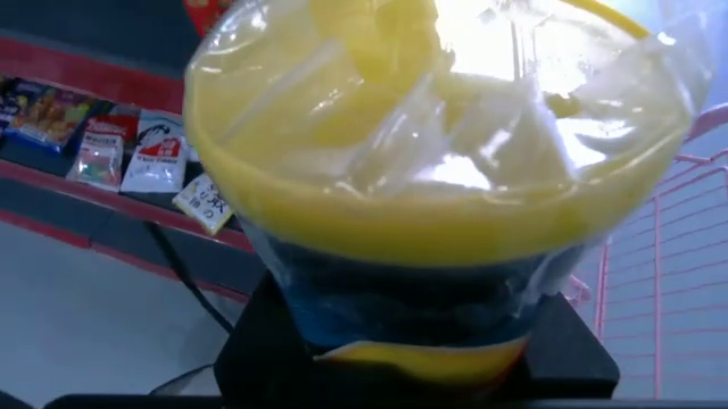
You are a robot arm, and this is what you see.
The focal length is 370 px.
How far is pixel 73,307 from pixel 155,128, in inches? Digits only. 30.7
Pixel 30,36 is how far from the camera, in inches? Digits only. 15.4
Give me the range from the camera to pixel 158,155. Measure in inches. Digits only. 30.9
